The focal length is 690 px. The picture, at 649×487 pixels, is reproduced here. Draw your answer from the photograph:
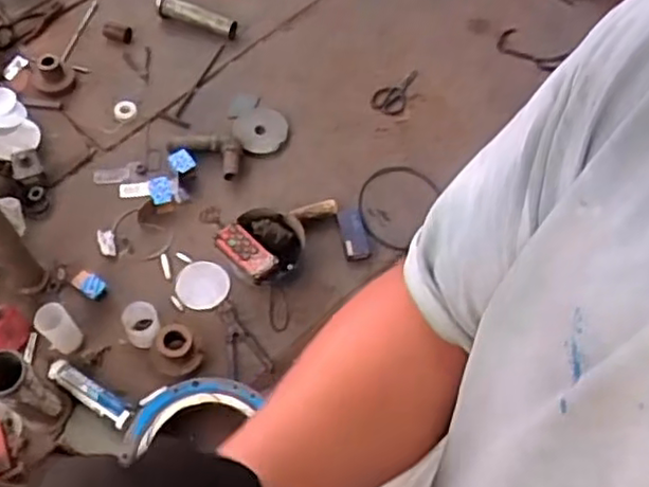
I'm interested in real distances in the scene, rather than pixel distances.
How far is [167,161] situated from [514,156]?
1.869 metres

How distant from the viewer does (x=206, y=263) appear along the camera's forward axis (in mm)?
1891

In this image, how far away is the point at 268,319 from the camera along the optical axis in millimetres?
1824

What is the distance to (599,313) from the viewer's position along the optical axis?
11.14 inches

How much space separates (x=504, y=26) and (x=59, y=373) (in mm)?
1809

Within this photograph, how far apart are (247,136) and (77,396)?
97.1cm

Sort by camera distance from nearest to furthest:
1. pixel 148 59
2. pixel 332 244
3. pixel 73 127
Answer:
pixel 332 244 < pixel 73 127 < pixel 148 59

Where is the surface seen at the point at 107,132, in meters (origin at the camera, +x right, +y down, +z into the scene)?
(-0.709, -0.361, 2.235)

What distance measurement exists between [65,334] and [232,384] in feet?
1.470

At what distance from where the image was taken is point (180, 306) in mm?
1848

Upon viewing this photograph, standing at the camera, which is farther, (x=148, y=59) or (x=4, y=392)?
(x=148, y=59)

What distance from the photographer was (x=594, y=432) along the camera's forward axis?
10.99 inches

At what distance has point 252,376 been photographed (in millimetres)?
1762

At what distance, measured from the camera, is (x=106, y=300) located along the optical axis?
5.973ft

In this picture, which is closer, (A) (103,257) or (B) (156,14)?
(A) (103,257)

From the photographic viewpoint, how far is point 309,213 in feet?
6.507

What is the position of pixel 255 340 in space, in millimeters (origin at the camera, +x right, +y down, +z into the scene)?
(-178, 250, 1777)

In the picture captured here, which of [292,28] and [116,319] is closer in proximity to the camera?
[116,319]

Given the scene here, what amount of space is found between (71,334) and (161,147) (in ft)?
2.322

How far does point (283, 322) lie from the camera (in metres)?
1.820

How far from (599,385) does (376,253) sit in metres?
1.659

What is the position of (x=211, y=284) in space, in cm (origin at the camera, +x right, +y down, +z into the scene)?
(-30.9, 11.1, 187.6)

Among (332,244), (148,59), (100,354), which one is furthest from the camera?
(148,59)
